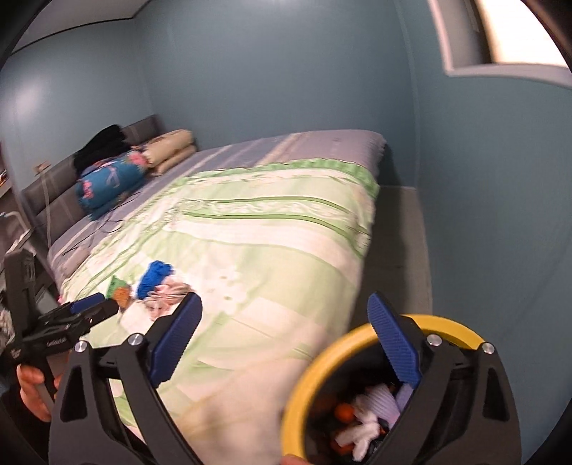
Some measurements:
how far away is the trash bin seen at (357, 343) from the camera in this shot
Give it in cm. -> Around 23.2 centimetres
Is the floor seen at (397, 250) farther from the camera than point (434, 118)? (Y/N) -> Y
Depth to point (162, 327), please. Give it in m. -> Around 0.080 metres
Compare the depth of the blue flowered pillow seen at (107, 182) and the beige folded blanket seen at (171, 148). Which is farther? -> The beige folded blanket
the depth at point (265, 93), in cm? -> Around 153.1 centimetres
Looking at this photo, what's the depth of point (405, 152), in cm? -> Around 139.1 centimetres
